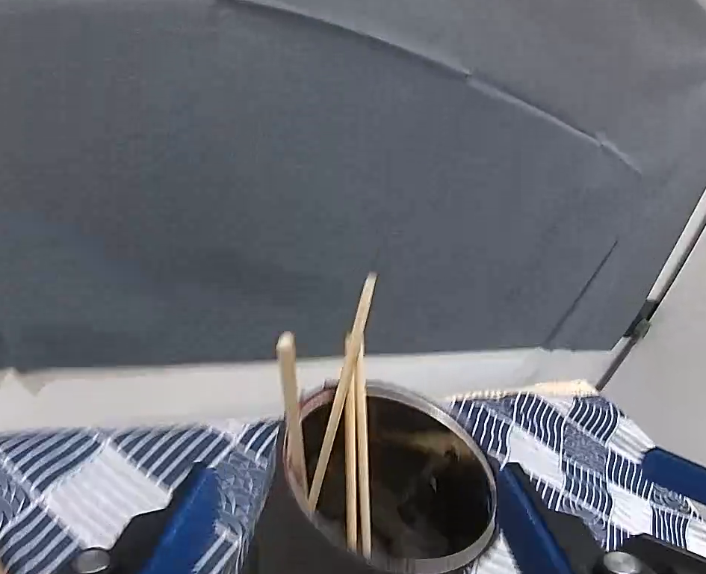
**Question:** Estimate the distance from the camera to the spot at pixel 677,315. (in cm) Leave out the unit.
**Answer:** 71.4

**Question:** Estimate the distance from the camera to the spot at pixel 594,202. (in cm) Leave out the unit.
**Answer:** 49.8

**Question:** Estimate the distance from the camera to the spot at pixel 178,214. (in cm) Leave out the unit.
**Answer:** 31.2

